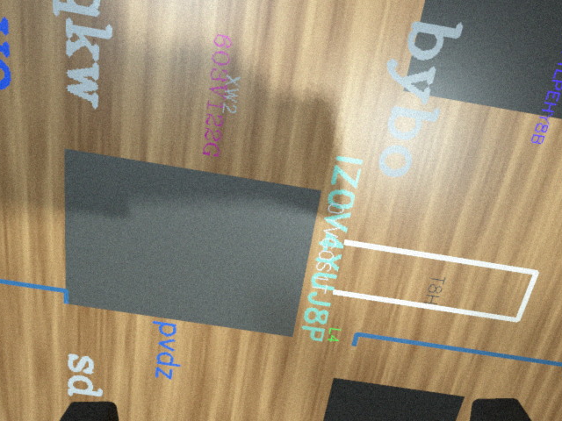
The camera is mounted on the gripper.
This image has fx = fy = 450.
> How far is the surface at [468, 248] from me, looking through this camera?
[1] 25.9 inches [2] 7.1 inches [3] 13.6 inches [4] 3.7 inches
2
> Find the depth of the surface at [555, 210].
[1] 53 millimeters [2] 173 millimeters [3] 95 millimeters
2
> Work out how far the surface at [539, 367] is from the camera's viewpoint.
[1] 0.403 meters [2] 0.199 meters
2
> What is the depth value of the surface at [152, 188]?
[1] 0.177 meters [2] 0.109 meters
1
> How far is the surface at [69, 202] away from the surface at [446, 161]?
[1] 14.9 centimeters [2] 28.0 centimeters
1
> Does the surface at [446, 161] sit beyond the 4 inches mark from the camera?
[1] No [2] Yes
2
